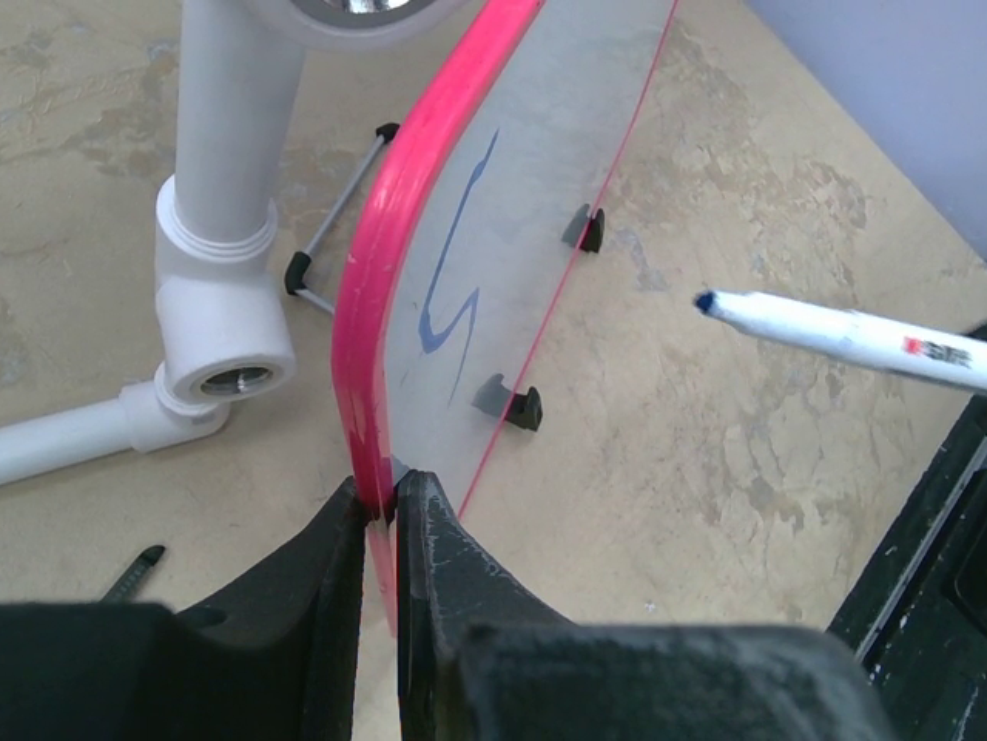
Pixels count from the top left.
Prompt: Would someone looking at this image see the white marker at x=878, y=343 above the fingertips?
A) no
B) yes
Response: B

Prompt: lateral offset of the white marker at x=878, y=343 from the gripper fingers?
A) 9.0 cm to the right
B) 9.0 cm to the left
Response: A

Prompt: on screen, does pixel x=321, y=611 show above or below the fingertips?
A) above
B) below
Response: B

